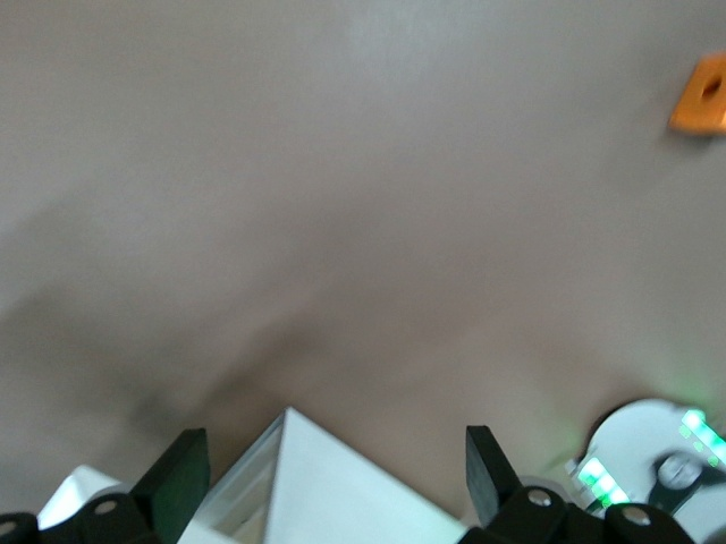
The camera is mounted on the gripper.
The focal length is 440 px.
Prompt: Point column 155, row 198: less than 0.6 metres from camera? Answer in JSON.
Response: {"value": true}

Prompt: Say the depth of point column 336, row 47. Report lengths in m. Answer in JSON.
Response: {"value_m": 0.452}

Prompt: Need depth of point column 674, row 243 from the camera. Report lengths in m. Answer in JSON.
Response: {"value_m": 0.551}

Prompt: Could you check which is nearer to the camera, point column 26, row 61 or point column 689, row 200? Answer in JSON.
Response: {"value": "point column 26, row 61"}

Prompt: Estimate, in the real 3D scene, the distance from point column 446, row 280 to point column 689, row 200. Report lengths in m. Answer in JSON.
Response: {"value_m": 0.314}

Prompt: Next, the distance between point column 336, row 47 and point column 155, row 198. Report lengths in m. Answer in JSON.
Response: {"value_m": 0.256}

